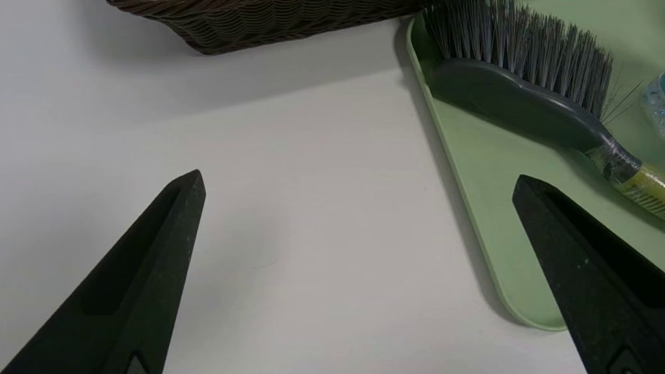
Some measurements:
What depth would a depth sensor at the camera report for the spot at pixel (377,66)? Answer: 346 millimetres
Looking at this photo, what's the depth of the spot at pixel (483,193)? Answer: 310 millimetres
Find the distance between the spot at pixel (384,147) and the spot at pixel (201,129). Answer: 142 millimetres
Work out how far the spot at pixel (223,210) is from the camera's viewpoint. Answer: 301 millimetres
